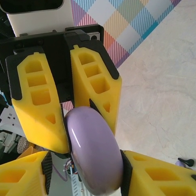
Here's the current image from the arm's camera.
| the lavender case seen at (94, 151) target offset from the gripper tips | right: 0 cm, up: 2 cm and back: 1 cm |
